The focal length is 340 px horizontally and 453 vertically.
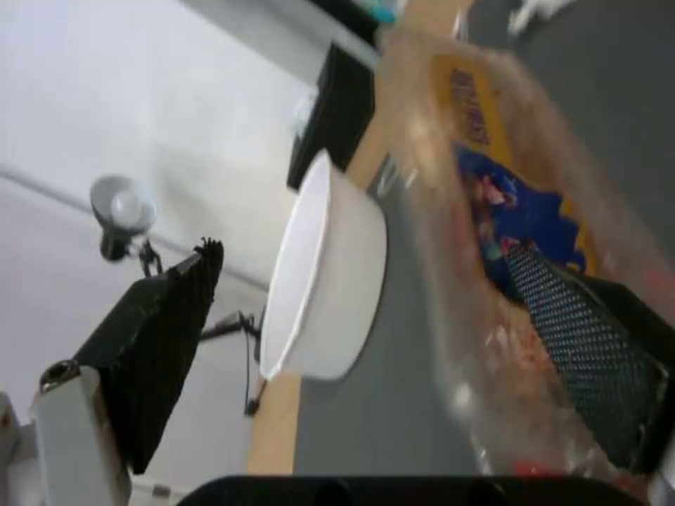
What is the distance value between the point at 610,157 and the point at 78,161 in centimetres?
101.5

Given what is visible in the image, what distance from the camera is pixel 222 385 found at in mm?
1006

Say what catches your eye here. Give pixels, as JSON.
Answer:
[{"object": "tray", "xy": [493, 211]}]

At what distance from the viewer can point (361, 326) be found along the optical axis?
0.414 meters

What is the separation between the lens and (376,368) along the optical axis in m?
0.373

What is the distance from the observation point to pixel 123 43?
2.292 feet

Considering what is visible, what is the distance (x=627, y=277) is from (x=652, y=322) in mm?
124

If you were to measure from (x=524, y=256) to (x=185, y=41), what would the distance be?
77.4 centimetres

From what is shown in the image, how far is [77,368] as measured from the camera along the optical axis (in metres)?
0.072

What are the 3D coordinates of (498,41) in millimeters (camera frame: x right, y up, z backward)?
(157, 154, -333)

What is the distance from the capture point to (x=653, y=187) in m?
0.179

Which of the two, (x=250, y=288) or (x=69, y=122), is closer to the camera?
(x=69, y=122)

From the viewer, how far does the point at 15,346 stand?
2.639ft

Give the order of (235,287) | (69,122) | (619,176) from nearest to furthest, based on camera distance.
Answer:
(619,176) → (69,122) → (235,287)

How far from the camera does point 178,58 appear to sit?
0.710m

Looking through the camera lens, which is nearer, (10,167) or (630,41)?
(630,41)

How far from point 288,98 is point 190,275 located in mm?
727

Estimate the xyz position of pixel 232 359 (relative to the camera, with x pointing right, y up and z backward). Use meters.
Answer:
(-0.328, -0.254, -1.046)
